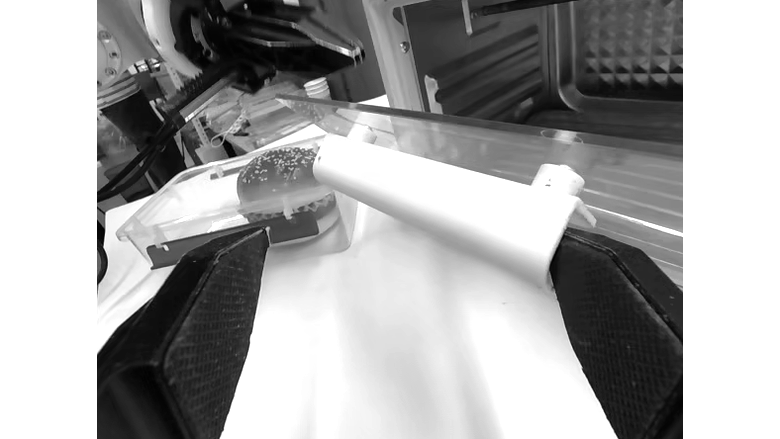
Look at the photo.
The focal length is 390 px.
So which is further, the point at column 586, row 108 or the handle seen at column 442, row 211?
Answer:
point at column 586, row 108
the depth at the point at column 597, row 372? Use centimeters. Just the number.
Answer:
7.6
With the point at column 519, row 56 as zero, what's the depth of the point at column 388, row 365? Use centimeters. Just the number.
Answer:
-11.4
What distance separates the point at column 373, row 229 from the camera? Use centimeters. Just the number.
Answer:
35.7
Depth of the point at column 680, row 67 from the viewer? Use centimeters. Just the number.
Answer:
31.4
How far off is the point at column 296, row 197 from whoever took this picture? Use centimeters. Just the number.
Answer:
31.4
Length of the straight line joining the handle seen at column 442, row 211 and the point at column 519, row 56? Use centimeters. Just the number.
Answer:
28.2
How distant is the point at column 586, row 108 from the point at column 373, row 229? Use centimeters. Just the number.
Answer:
23.3
